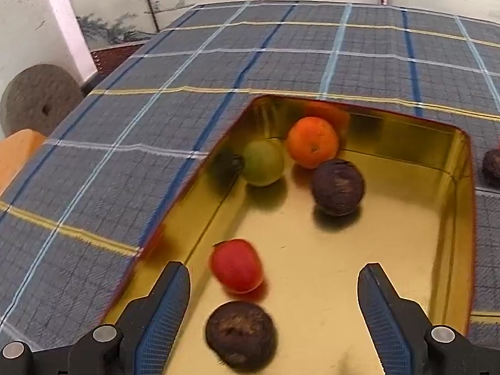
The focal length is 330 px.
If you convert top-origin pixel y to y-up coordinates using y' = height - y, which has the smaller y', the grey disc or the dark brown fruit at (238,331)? the dark brown fruit
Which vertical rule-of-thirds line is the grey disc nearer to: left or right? left
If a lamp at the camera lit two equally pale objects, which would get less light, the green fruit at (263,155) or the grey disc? the grey disc
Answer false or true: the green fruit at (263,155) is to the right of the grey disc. true
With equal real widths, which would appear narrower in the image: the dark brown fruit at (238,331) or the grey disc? the grey disc
